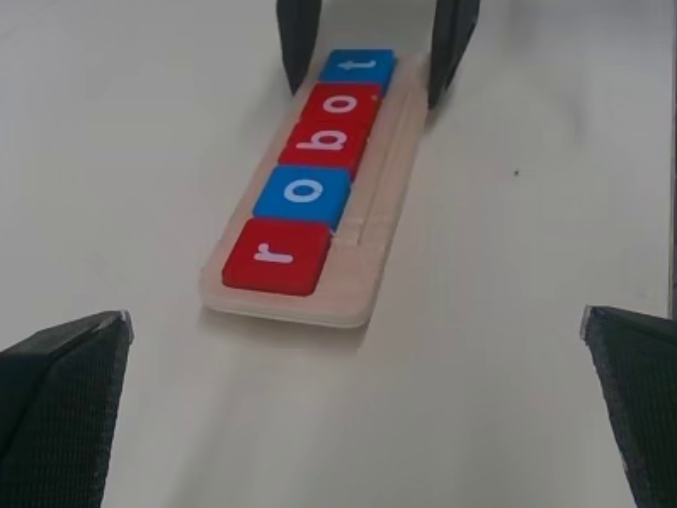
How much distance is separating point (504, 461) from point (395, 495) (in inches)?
1.30

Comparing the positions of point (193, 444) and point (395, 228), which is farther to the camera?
point (395, 228)

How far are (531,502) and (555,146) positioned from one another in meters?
0.164

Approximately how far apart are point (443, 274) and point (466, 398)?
5.2cm

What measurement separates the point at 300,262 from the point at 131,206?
3.76 inches

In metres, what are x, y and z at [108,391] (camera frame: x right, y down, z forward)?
(-0.032, 0.019, 0.091)

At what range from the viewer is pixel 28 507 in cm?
6.5

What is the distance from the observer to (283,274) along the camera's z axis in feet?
0.736

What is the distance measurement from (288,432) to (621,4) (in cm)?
31.7

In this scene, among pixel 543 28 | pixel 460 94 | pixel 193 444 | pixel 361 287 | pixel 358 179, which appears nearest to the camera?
pixel 193 444

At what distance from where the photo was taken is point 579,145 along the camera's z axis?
29.6cm

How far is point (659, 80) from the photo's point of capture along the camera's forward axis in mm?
328

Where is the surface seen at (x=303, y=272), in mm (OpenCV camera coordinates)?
(-12, 6, 225)

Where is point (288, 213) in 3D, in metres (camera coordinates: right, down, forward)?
(-0.018, -0.015, 0.245)

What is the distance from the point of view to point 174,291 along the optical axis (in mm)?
246

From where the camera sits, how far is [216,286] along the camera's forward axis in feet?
0.755

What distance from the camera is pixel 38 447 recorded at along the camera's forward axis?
0.067 metres

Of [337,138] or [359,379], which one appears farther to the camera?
[337,138]

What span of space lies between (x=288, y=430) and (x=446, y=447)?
0.155 ft

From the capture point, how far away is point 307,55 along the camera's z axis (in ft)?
1.063

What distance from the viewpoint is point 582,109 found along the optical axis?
31.4 cm

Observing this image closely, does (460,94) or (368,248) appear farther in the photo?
(460,94)

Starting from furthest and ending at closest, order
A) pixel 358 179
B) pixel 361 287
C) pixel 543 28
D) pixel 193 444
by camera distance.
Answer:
pixel 543 28, pixel 358 179, pixel 361 287, pixel 193 444
